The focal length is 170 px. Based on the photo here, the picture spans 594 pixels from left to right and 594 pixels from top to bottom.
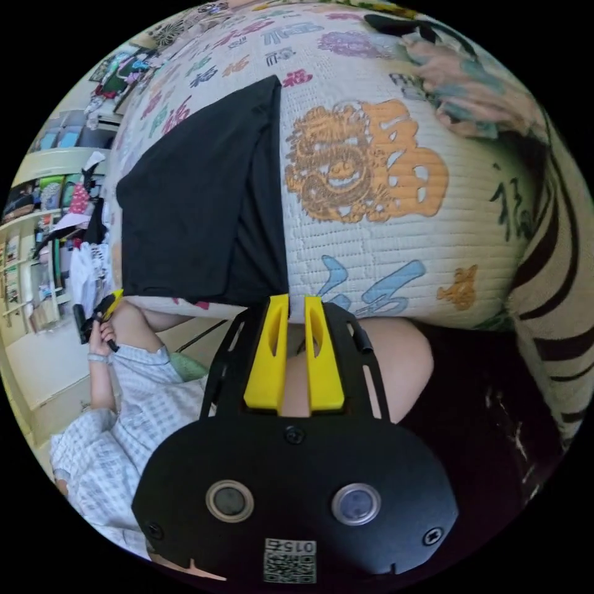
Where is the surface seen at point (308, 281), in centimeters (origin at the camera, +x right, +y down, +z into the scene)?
(1.5, -2.4, 20.4)

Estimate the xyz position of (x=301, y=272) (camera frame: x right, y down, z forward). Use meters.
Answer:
(0.006, -0.034, 0.203)

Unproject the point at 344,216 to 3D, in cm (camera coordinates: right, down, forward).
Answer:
(5.2, -9.1, 16.9)

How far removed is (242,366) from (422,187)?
0.227 metres

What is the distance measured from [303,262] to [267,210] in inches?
3.04

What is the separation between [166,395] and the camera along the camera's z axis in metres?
0.251

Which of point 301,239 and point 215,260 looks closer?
point 301,239

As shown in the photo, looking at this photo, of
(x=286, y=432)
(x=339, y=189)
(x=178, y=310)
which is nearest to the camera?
(x=286, y=432)

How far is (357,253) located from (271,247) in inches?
3.91

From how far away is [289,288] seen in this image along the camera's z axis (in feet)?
0.711

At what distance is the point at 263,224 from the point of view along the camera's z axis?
0.196 m

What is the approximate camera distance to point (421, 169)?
126mm

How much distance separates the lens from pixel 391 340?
172 mm

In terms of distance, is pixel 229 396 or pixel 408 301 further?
pixel 408 301

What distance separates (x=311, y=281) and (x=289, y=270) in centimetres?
3.0

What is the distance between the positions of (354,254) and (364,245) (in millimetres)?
15

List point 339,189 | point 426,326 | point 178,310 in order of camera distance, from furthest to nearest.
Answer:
point 178,310 → point 426,326 → point 339,189

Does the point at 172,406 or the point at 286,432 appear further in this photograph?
the point at 172,406

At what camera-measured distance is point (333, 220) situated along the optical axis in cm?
17.4

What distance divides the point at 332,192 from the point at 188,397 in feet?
1.260

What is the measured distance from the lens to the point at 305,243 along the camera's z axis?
0.626ft

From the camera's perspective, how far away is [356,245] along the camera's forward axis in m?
0.173

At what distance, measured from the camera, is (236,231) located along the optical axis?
215 mm
